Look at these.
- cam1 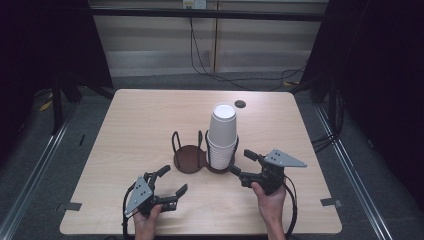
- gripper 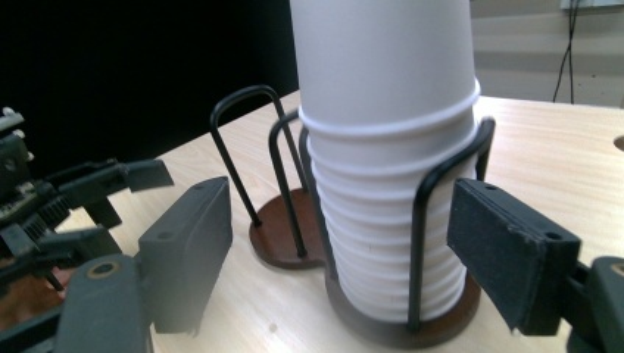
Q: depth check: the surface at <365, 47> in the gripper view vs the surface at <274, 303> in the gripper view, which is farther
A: the surface at <274, 303> in the gripper view
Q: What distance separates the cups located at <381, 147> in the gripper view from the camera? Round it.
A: 14 cm
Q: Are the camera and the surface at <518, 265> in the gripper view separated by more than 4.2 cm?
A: yes
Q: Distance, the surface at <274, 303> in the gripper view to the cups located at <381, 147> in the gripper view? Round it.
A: 16 cm
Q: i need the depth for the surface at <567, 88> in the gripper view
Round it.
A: 122 cm
